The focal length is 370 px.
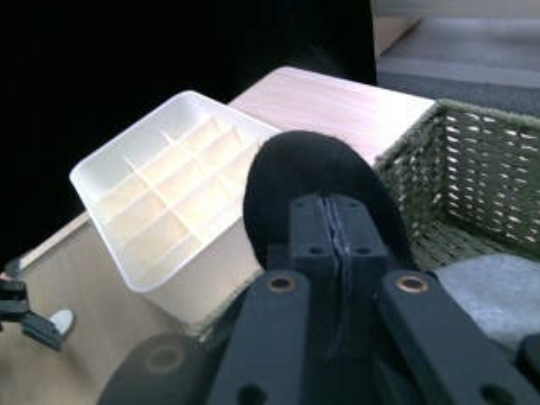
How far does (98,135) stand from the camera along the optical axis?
49.37 inches

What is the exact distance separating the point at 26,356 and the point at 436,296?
0.465 m

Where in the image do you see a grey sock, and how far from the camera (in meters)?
(498, 292), 0.250 meters

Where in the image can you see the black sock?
[294, 169]

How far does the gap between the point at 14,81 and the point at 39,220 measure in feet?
1.437

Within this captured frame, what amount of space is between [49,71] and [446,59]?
1542 millimetres

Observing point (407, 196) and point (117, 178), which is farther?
point (117, 178)

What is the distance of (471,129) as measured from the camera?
0.788ft

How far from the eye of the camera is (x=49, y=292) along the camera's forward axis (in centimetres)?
45.9

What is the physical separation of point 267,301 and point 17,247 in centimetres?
143.5

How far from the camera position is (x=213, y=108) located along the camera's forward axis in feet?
1.584

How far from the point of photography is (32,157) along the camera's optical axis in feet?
3.830

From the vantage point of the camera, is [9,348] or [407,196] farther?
[9,348]

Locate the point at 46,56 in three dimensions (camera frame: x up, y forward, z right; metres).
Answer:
(0.422, 1.089, -0.643)

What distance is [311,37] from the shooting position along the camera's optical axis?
1.465 metres

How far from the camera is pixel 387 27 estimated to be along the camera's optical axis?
1773 millimetres

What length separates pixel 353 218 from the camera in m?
0.094

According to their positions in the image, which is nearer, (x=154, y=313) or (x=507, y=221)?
(x=507, y=221)

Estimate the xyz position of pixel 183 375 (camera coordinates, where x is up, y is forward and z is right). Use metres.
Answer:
(-0.025, 0.053, -0.012)
